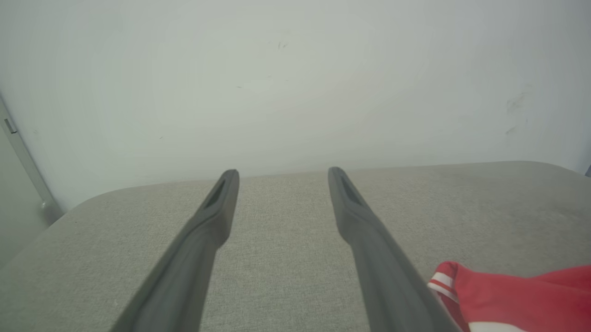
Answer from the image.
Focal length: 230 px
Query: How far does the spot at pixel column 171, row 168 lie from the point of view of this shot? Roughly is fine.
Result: 0.61 m.
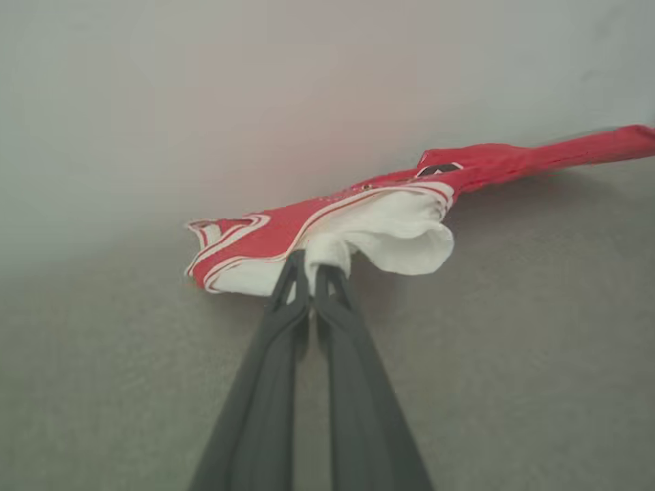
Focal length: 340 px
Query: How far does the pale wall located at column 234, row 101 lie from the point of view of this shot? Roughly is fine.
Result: 0.40 m.
